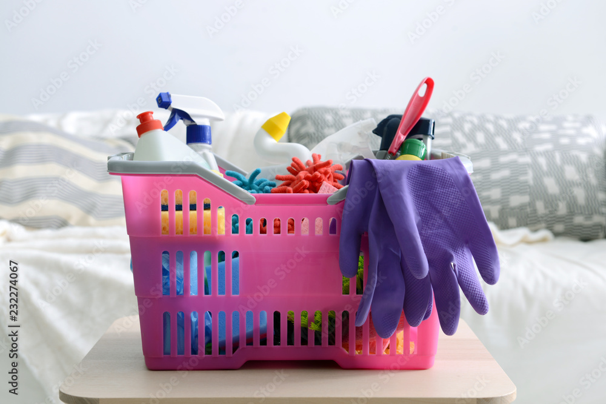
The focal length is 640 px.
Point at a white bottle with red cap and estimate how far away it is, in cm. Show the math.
Position in the image: (162, 143)
Edge pixels: (137, 129), (209, 169)
Apparent size = sqrt((209 - 137)^2 + (169 - 129)^2) = 82 px
Actual size ≈ 9.2 cm
Depth = focal length * actual size / apparent size = 640 * 9.2 / 82 = 71.8 cm
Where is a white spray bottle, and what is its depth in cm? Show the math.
Position in the image: (193, 121)
Edge pixels: (169, 92), (218, 171)
Apparent size = sqrt((218 - 169)^2 + (171 - 92)^2) = 93 px
Actual size ≈ 11.6 cm
Depth = focal length * actual size / apparent size = 640 * 11.6 / 93 = 79.8 cm
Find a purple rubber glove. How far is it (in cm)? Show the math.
Position in the image: (381, 257)
Edge pixels: (352, 162), (394, 330)
Apparent size = sqrt((394 - 352)^2 + (330 - 162)^2) = 173 px
Actual size ≈ 18.3 cm
Depth = focal length * actual size / apparent size = 640 * 18.3 / 173 = 67.7 cm
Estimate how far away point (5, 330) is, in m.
1.090
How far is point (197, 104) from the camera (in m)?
0.811
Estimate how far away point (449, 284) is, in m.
0.667
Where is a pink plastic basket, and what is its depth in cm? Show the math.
Position in the image: (260, 276)
Edge pixels: (127, 220), (432, 361)
Apparent size = sqrt((432 - 127)^2 + (361 - 220)^2) = 336 px
Actual size ≈ 36.4 cm
Depth = focal length * actual size / apparent size = 640 * 36.4 / 336 = 69.3 cm
